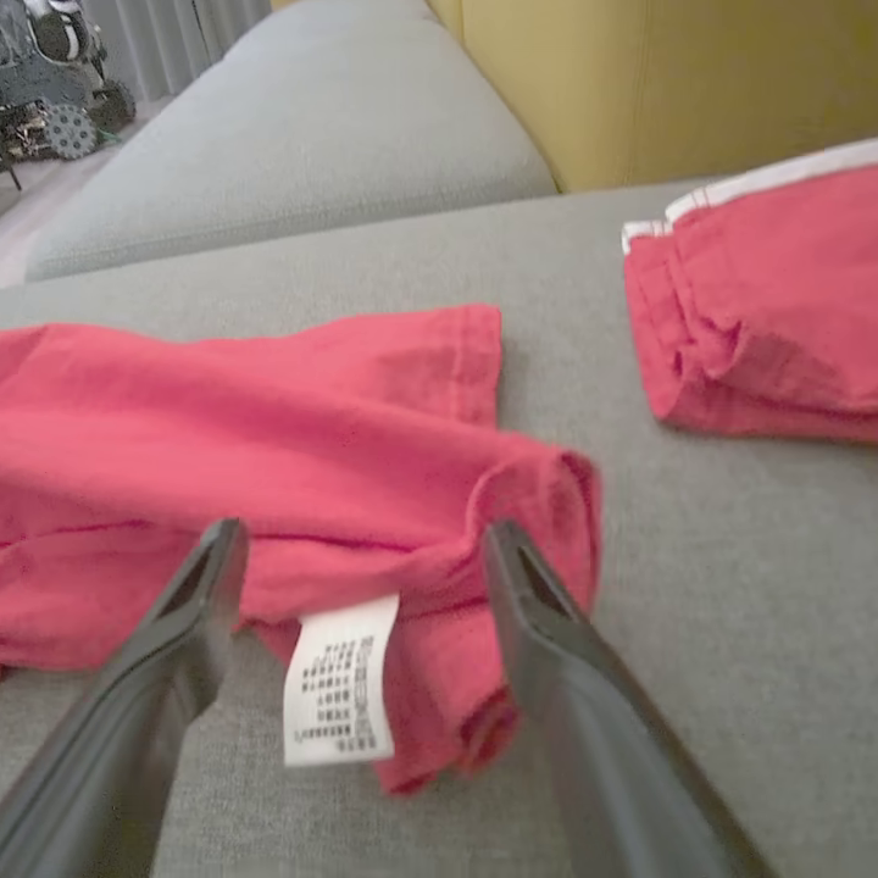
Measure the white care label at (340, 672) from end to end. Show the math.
Physical span ≈ 2.9 cm
Endpoints: (336, 763), (343, 610)
Apparent span = √((343 - 336)² + (763 - 610)²) = 153 px
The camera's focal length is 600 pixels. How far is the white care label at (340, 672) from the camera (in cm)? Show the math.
Depth = focal length × physical span / apparent span = 600 × 2.9 / 153 = 11.4 cm
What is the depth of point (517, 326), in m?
0.26
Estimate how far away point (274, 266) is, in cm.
35.4
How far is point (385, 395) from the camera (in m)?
0.20
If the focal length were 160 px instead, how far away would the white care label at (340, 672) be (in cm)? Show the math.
Depth = focal length × physical span / apparent span = 160 × 2.9 / 153 = 3.0 cm
